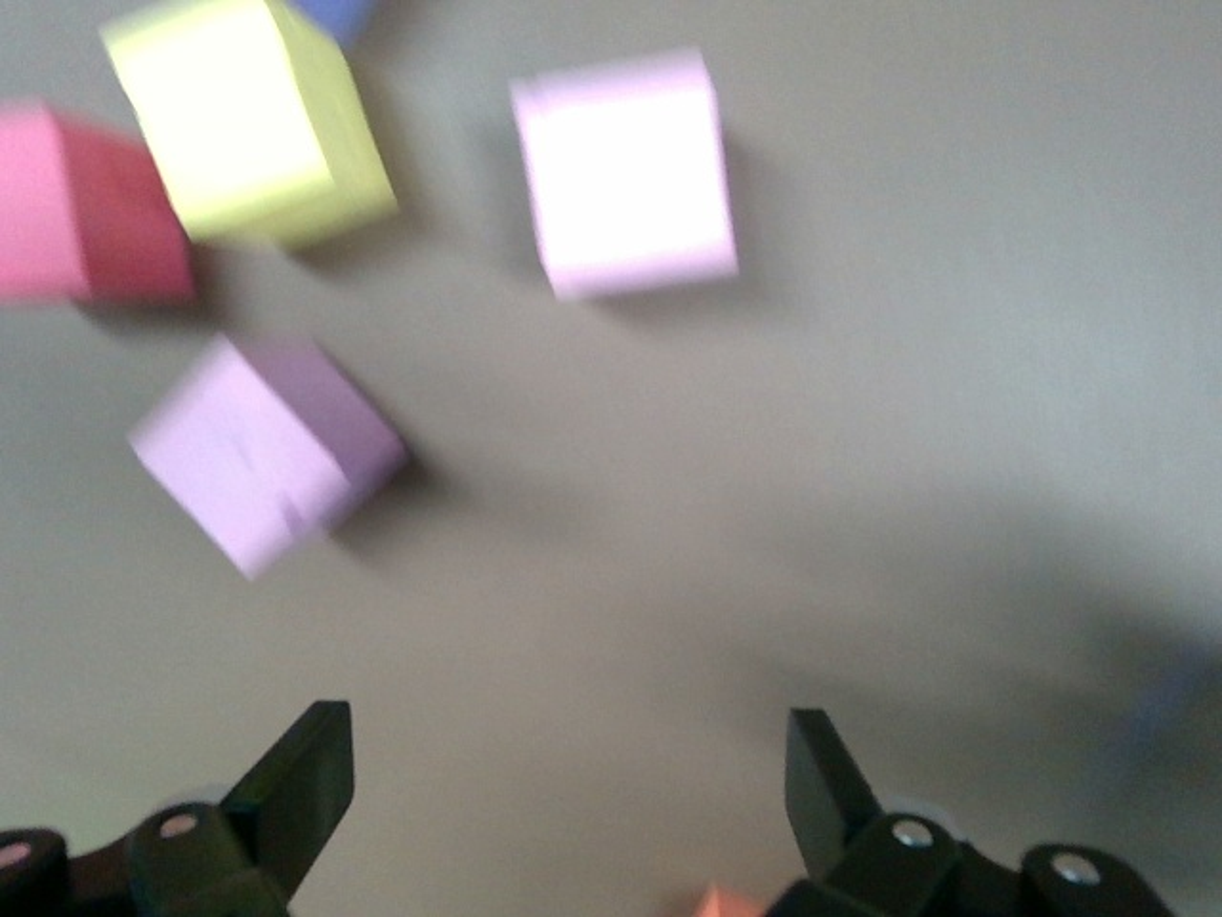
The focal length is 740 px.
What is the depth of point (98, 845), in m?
0.39
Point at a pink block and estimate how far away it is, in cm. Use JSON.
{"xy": [264, 451], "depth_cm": 27.1}
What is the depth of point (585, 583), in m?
0.33
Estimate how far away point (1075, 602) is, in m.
0.32
